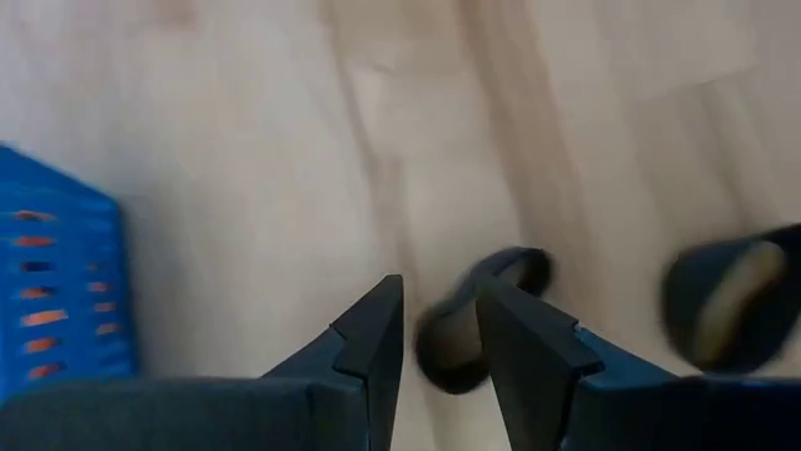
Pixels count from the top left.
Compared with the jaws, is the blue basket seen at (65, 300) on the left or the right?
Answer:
Left, I think.
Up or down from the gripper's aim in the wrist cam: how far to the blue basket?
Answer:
Around 3 mm down, I think.
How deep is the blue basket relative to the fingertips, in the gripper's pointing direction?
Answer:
5 mm from the fingertips.
